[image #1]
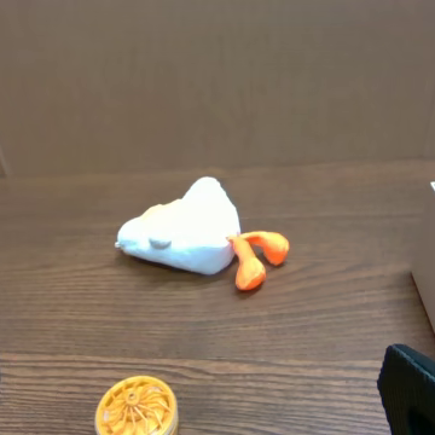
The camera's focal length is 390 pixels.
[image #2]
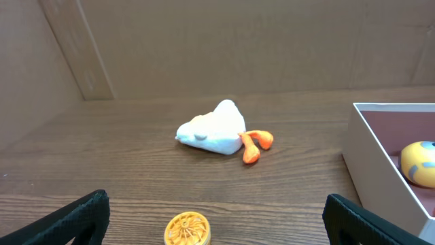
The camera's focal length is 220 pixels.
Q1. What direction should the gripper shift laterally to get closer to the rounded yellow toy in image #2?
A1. Right

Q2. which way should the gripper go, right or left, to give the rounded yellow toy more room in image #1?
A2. Right

